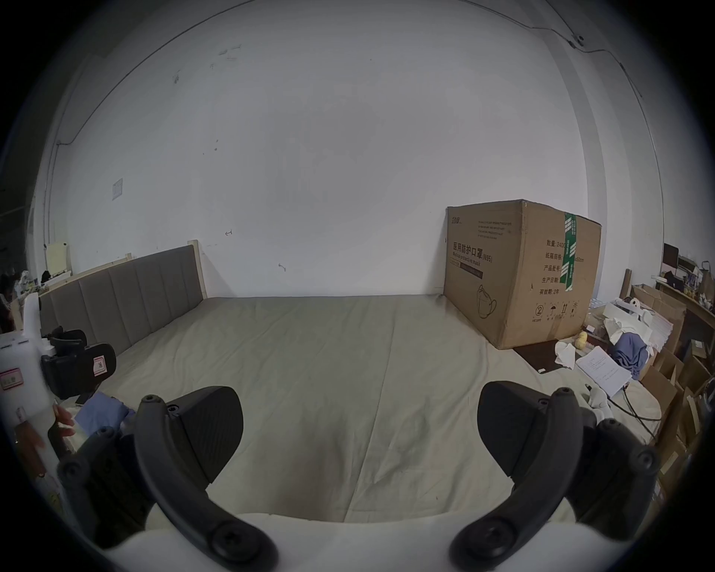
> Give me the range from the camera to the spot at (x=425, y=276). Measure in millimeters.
Roughly 1173 mm from the viewpoint.
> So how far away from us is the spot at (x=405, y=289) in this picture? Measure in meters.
I'd estimate 1.195 m.
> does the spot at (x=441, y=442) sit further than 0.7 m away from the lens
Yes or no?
no
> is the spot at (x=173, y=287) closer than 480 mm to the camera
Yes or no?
no
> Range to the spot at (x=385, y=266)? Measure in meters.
I'd estimate 1.156 m.
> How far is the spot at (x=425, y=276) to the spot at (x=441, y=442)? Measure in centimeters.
My estimate is 95.4 cm.
